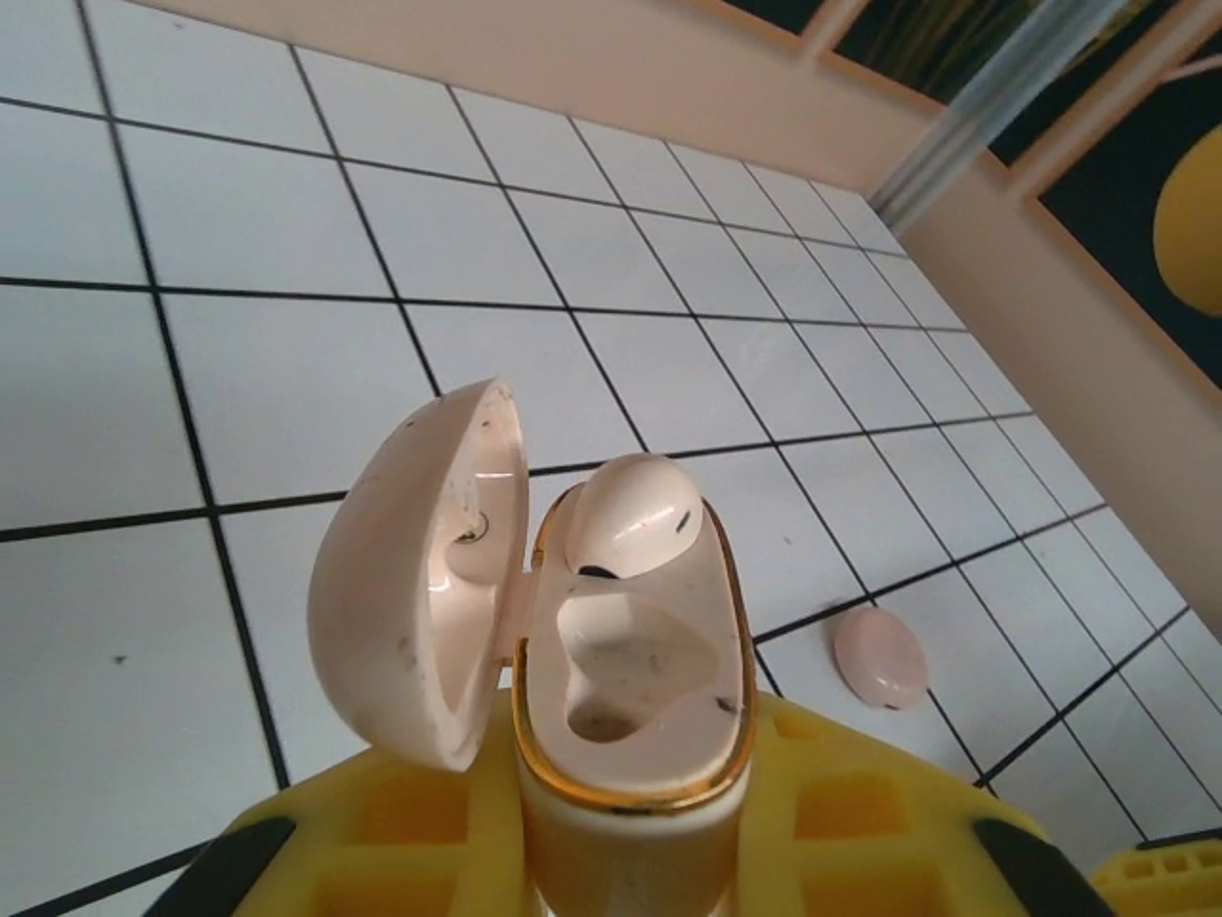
If every pixel's x is replaced by image width minus x, does the lid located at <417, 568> then sit to the left or right of the tiny pale cream earbud located at <638, 514>?
Answer: right
If the goal is to get the lid farther from the photo's vertical midline, should I tap its right or left side?
Answer: right
